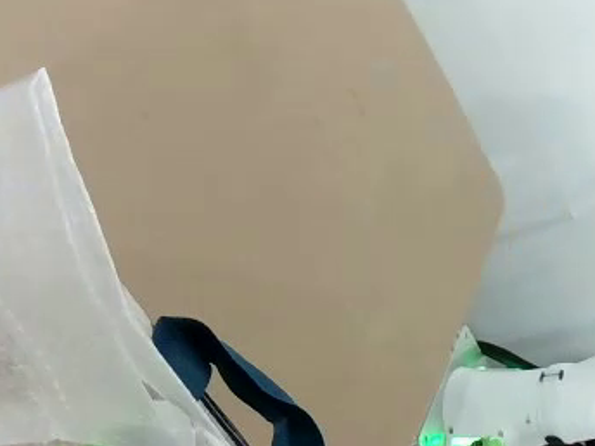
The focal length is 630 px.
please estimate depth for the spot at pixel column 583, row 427 About 0.708 meters.
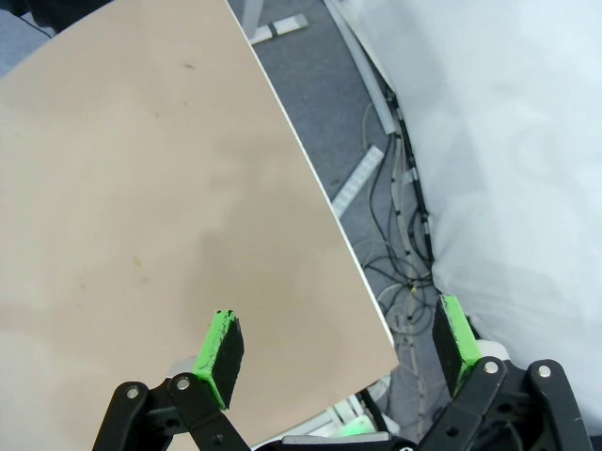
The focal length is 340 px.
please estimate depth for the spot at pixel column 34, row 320 About 0.285 meters.
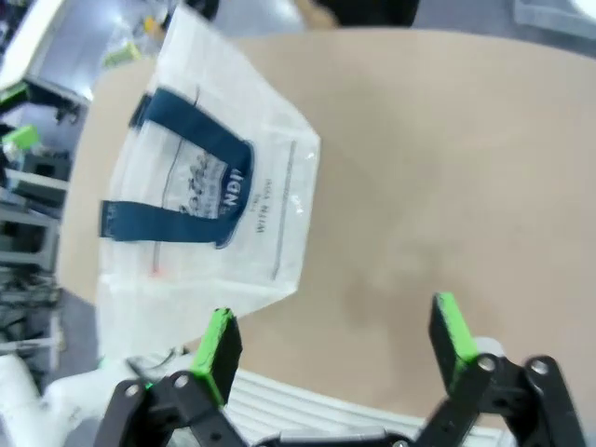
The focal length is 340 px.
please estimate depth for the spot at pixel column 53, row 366 About 1.543 meters.
